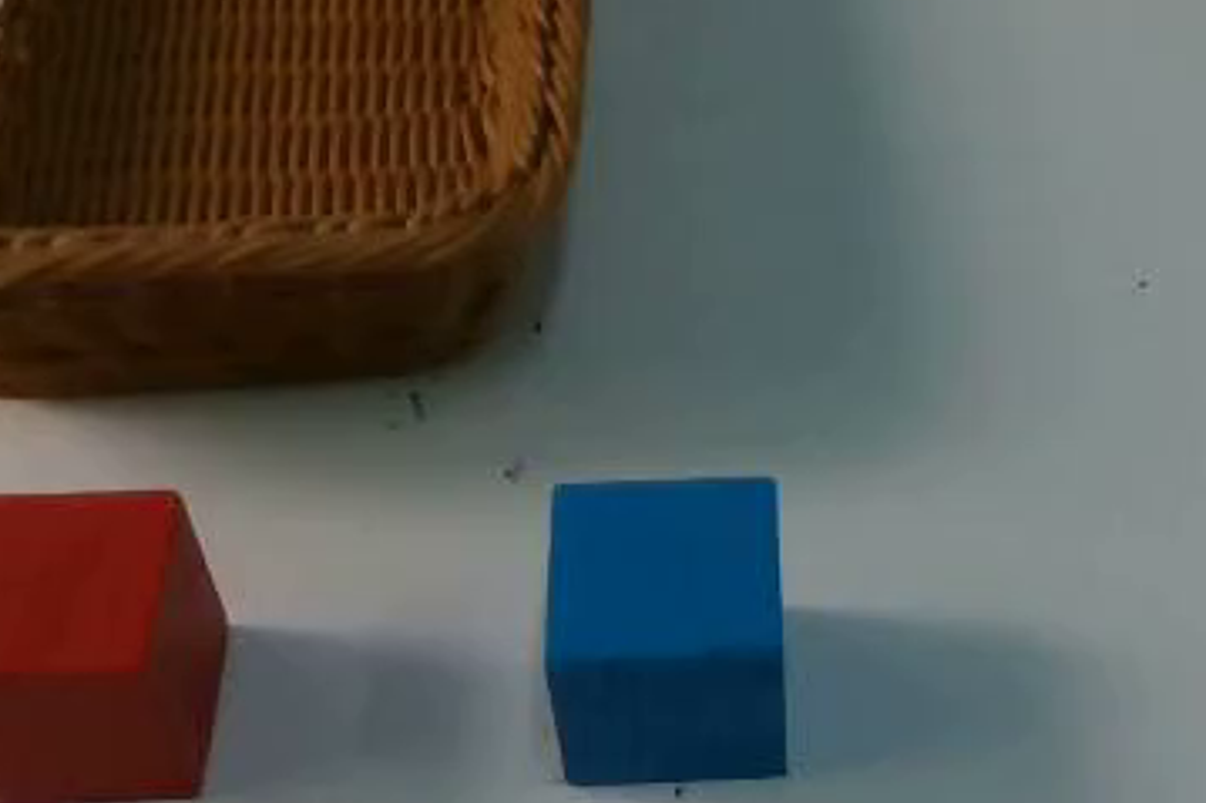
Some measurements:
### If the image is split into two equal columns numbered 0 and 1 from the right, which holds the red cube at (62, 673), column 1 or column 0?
column 1

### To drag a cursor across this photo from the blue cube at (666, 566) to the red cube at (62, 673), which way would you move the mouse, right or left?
left

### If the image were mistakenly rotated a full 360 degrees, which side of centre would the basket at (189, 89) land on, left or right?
left

